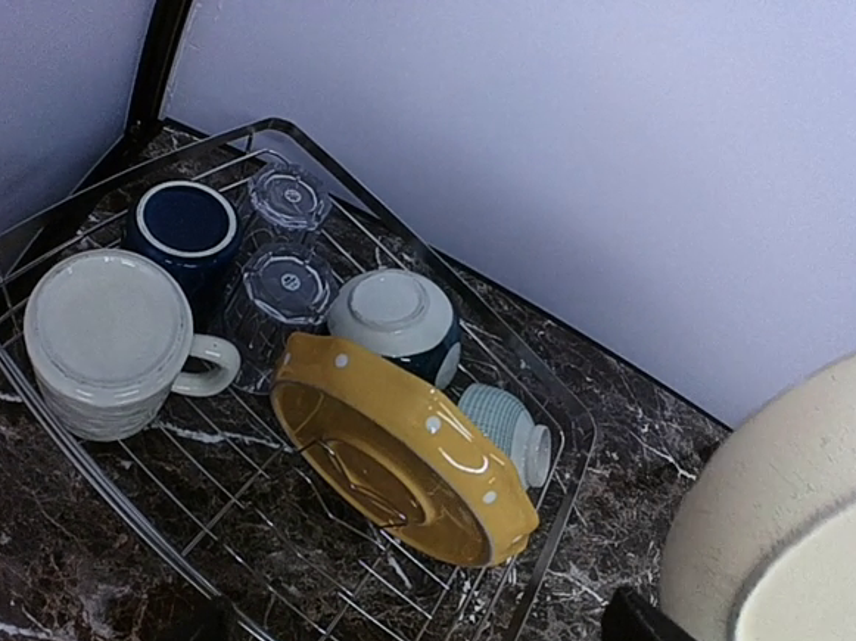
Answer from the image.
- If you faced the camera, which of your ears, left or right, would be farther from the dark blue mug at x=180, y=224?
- left
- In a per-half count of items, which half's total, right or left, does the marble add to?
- left
